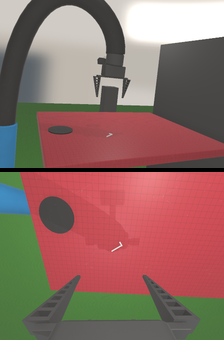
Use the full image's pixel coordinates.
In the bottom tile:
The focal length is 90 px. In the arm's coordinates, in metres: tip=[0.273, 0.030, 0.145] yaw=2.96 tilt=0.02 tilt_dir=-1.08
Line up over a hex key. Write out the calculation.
Hex key: pixel (118, 247)
Where the gripper would land: (112, 248)
Offset right in the image ≈ 0.019 m
Offset up in the image ≈ 0.006 m
Image right, in the arm's axes = (cos(yaw), sin(yaw)) = (cos(2.96), sin(2.96)) = (-0.984, 0.181)
Image up, in the arm's axes = (-sin(yaw), cos(yaw)) = (-0.181, -0.984)
Move = offset right × image right + offset up × image up = 0.019 × (-0.984, 0.181) + 0.006 × (-0.181, -0.984) = (-0.020, -0.002) m
Goal = tip + move = (0.273, 0.030) + (-0.020, -0.002) = (0.253, 0.028) m
Length of the move = √((-0.020)² + (-0.002)²) = 0.02010 m
Already lined up (within 0.02 m)? 0.02010 ≥ 0.02, so no
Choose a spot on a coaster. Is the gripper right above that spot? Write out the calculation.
Coaster: pixel (56, 214)
Where the gripper would land: (112, 248)
Offset right in the image ≈ -0.159 m
Offset up in the image ≈ 0.102 m
Image right, in the arm's axes = (cos(yaw), sin(yaw)) = (cos(2.96), sin(2.96)) = (-0.984, 0.181)
Image up, in the arm's axes = (-sin(yaw), cos(yaw)) = (-0.181, -0.984)
Move = offset right × image right + offset up × image up = -0.159 × (-0.984, 0.181) + 0.102 × (-0.181, -0.984) = (0.138, -0.129) m
Goal = tip + move = (0.273, 0.030) + (0.138, -0.129) = (0.411, -0.099) m
Length of the move = √(0.138² + (-0.129)²) = 0.189 m
Lined up (within 0.02 m)? 0.189 ≥ 0.02, so no
